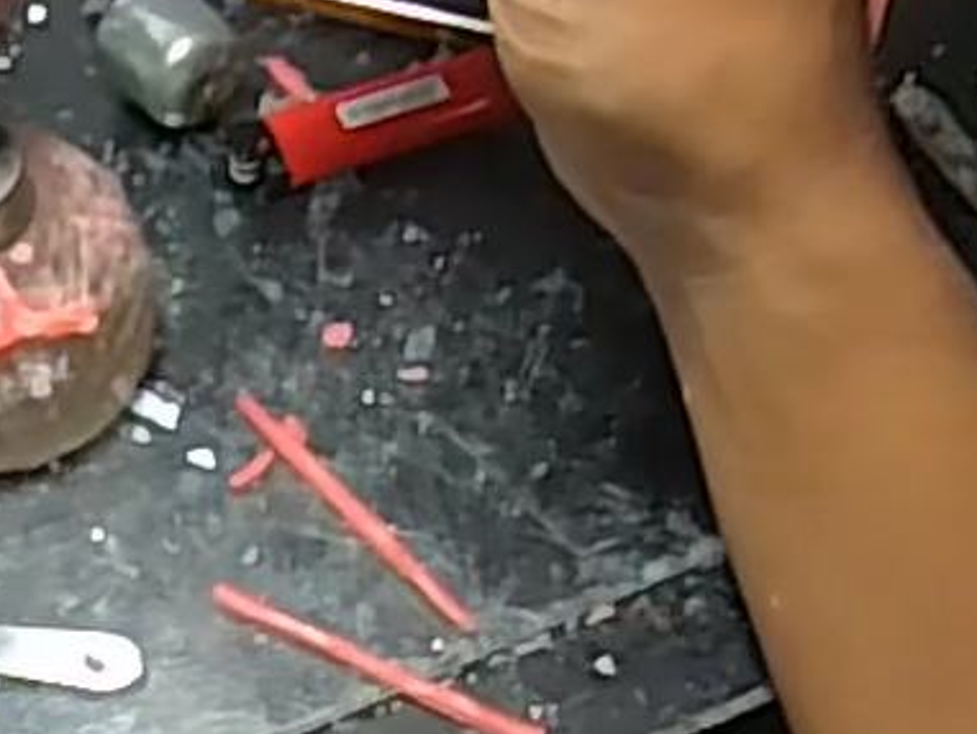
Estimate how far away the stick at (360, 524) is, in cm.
40.6
